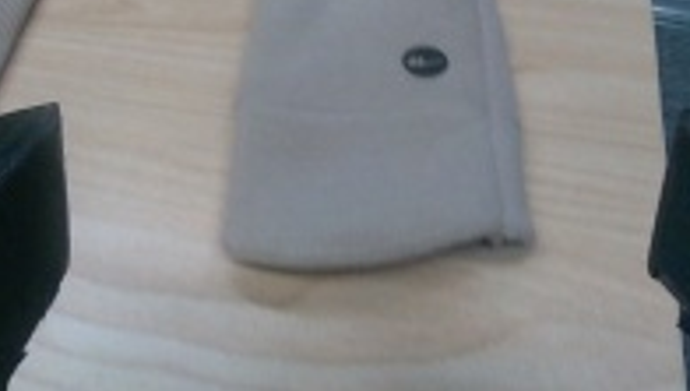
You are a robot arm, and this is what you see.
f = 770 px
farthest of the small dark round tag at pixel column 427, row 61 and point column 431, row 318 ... the small dark round tag at pixel column 427, row 61
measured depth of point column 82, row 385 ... 0.19 m
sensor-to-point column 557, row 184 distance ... 0.24 m
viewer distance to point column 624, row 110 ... 0.26 m
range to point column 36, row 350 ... 0.20 m
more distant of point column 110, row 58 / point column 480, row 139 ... point column 110, row 58
